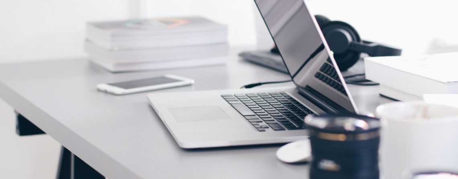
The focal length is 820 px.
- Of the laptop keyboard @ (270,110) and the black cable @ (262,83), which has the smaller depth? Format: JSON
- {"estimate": "laptop keyboard"}
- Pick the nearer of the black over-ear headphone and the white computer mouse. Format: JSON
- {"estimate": "white computer mouse"}
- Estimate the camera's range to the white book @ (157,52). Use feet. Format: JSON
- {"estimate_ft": 5.4}
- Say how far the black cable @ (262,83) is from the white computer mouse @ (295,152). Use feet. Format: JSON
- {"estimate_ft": 1.4}
